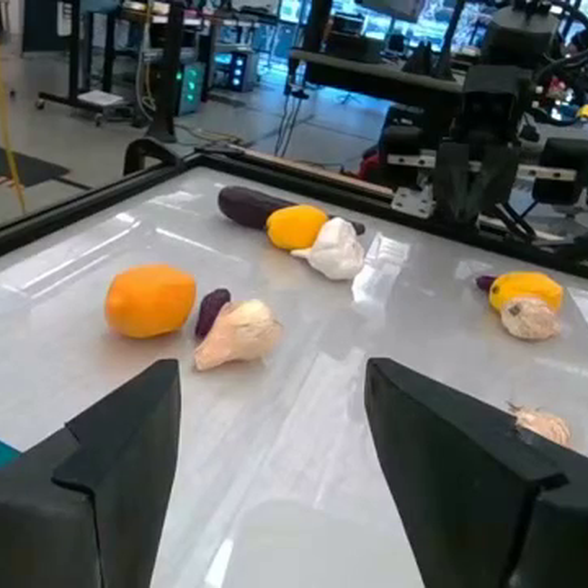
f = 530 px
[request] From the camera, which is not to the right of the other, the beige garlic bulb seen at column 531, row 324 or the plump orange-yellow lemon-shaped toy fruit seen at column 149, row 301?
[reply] The plump orange-yellow lemon-shaped toy fruit
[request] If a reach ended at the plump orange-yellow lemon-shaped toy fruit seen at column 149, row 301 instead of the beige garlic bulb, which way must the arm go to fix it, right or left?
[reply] Right
